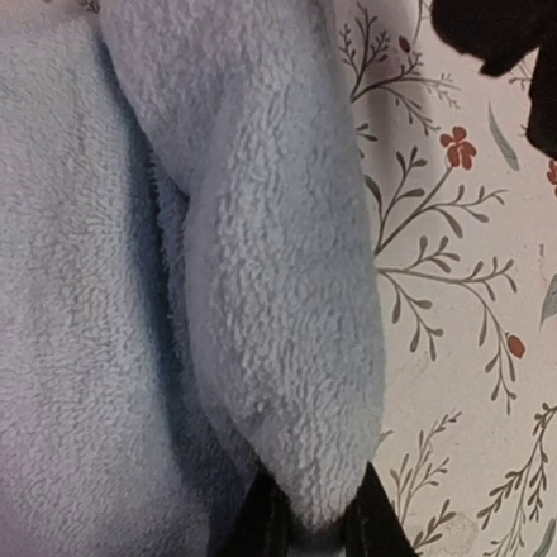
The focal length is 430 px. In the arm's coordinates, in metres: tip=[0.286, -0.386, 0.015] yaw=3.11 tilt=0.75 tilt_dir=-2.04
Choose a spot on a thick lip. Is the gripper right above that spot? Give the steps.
Thick lip: pixel (270, 274)
Spot straight below the gripper: (316, 471)
Gap right in the image ≈ -0.017 m
Gap up in the image ≈ 0.042 m
Image right, in the arm's axes = (cos(yaw), sin(yaw)) = (cos(3.11), sin(3.11)) = (-1.000, 0.032)
Image up, in the arm's axes = (-sin(yaw), cos(yaw)) = (-0.032, -1.000)
Move = gap right * image right + gap up * image up = -0.017 * (-1.000, 0.032) + 0.042 * (-0.032, -1.000) = (0.016, -0.043) m
New position = tip + move = (0.286, -0.386) + (0.016, -0.043) = (0.302, -0.429) m
Length of the move = sqrt(0.016^2 + (-0.043)^2) = 0.046 m
Lined up (within 0.02 m)? 0.046 >= 0.02, so no
